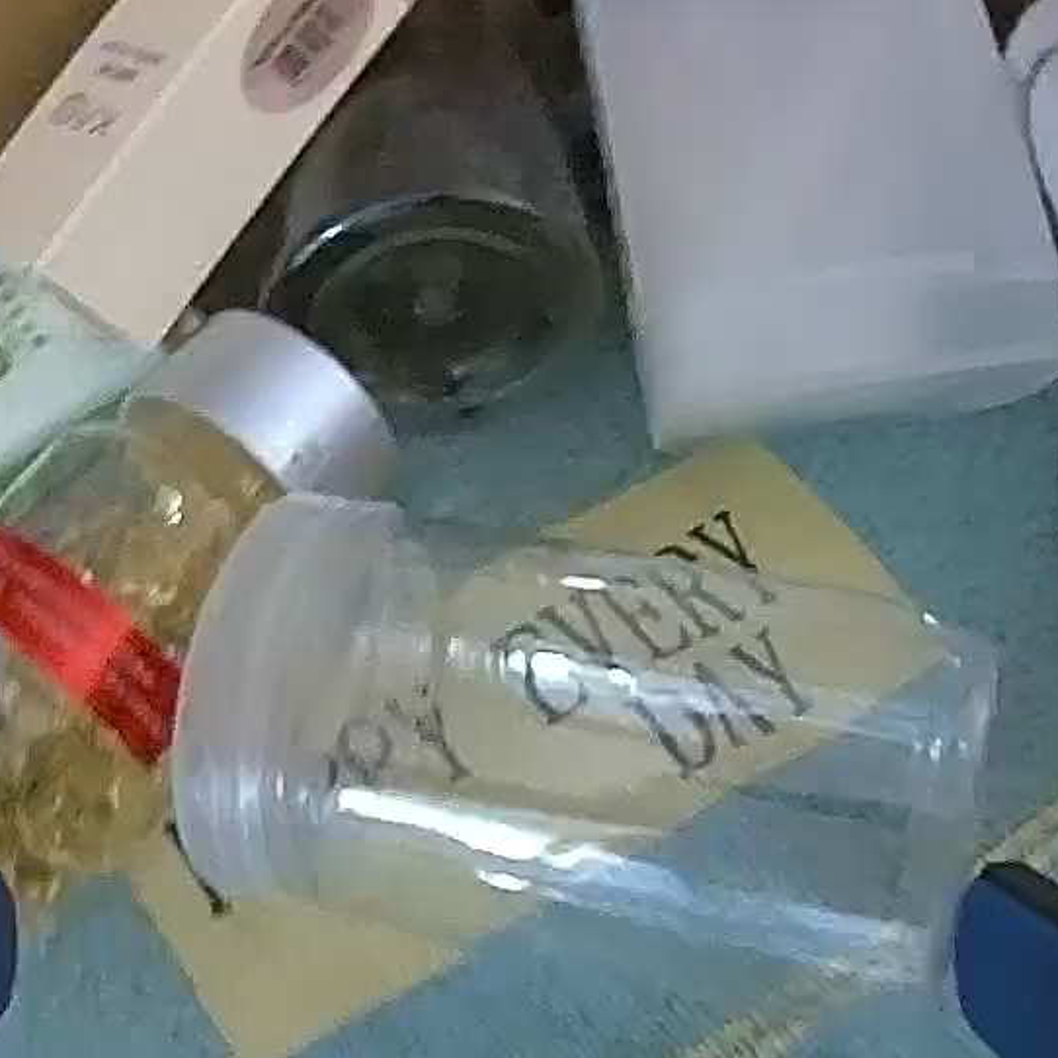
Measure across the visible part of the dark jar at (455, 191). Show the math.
True size ≈ 5.0 cm
Endpoints: (334, 110), (605, 291)
Size in pixels = √((605 - 334)² + (291 - 110)²) = 326 px
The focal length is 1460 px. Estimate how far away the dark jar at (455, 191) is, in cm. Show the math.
Distance from the camera = focal length · true size / size in pixels = 1460 · 5.0 / 326 = 22.4 cm
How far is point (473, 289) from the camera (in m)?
0.218
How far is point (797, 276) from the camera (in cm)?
19.5
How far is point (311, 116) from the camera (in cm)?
21.2
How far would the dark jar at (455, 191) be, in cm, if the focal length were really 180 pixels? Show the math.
Distance from the camera = focal length · true size / size in pixels = 180 · 5.0 / 326 = 2.8 cm
